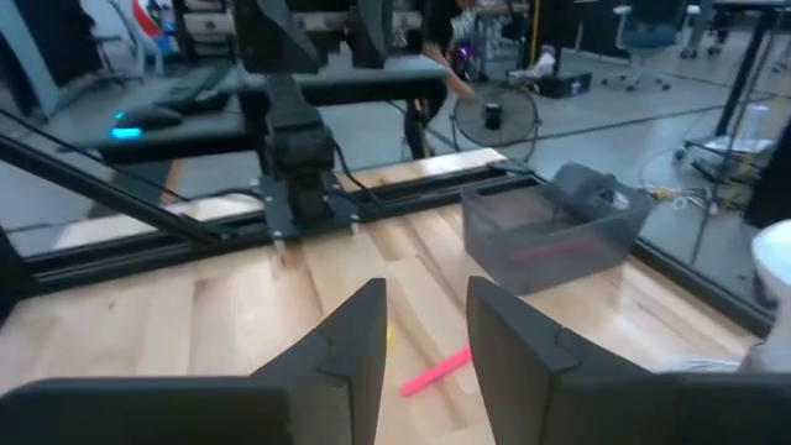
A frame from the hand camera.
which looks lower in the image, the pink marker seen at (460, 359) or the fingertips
The pink marker seen at (460, 359).
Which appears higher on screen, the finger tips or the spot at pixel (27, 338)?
The finger tips.
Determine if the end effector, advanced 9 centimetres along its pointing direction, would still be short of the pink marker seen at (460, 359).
Yep.
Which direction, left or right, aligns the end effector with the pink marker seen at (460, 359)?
Right.
